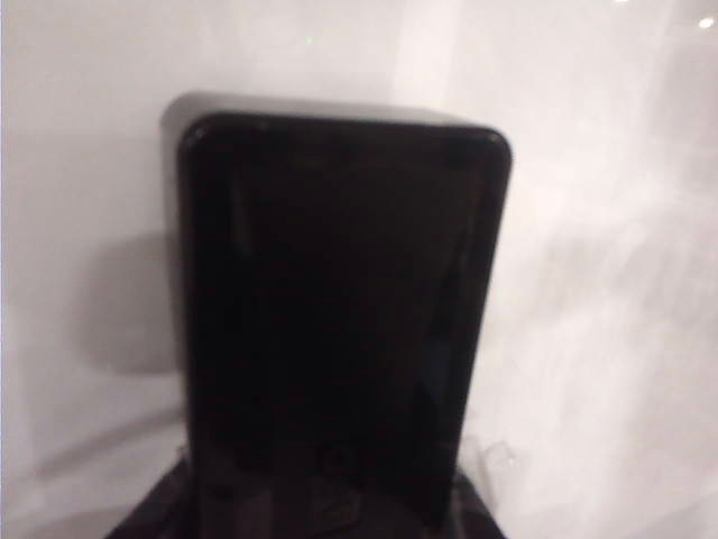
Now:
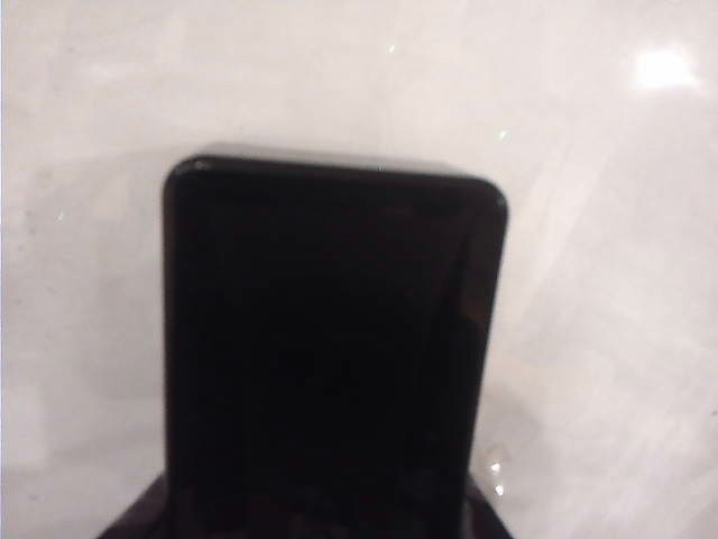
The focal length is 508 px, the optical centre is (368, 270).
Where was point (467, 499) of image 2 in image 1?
on the gripper
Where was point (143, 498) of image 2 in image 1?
on the gripper
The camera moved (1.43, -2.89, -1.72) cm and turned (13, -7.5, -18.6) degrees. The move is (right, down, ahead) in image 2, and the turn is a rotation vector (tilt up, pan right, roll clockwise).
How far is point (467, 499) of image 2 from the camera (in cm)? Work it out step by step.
Same point in image 1: it moves with the camera, so can't triangulate
Depth by eye ≈ 8.9 cm
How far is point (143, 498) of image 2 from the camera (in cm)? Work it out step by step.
Same point in image 1: it moves with the camera, so can't triangulate
Depth by eye ≈ 8.1 cm
